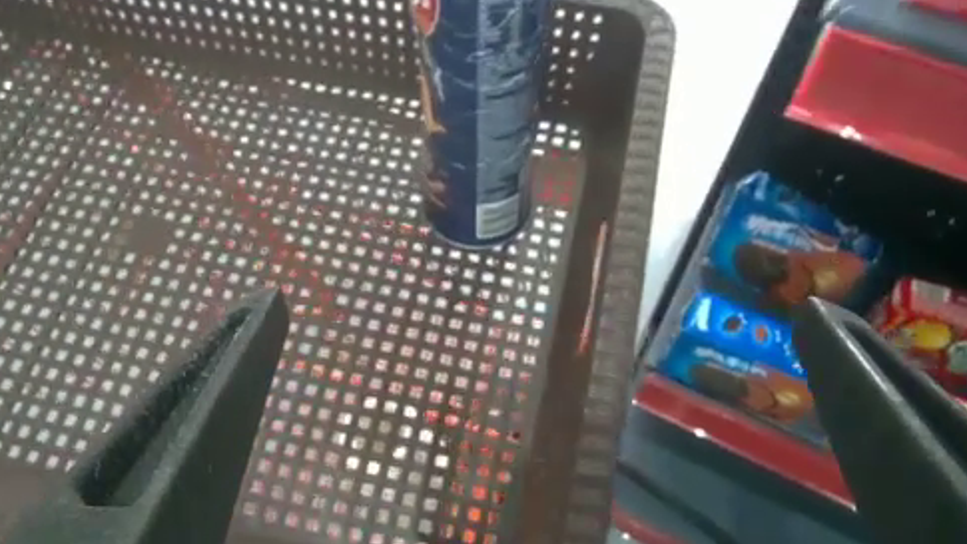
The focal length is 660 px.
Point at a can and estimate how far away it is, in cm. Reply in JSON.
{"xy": [477, 22], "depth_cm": 23.3}
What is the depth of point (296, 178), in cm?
39.4
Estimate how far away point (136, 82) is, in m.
0.426
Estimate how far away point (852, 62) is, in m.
0.274
